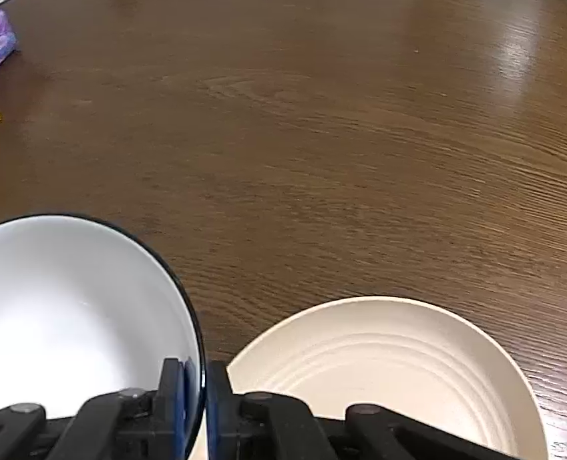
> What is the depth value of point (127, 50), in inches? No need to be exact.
19 inches.
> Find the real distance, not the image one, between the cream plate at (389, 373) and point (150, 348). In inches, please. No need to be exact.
7 inches.
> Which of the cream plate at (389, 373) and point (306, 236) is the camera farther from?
Point (306, 236).
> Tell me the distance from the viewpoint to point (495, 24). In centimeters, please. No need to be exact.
51 centimeters.
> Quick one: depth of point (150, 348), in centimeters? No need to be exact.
16 centimeters.
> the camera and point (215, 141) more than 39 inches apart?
No.
